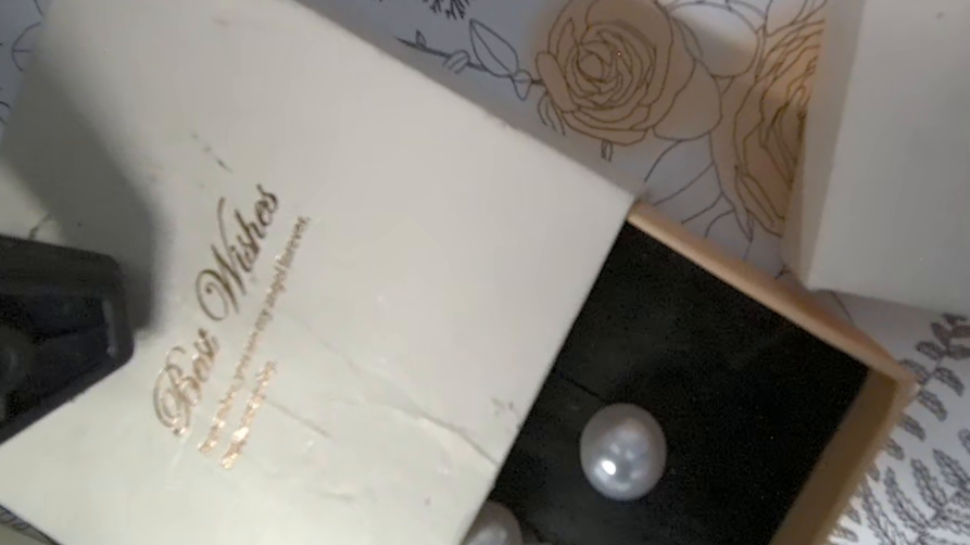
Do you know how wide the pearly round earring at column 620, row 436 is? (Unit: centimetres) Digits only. 1.4
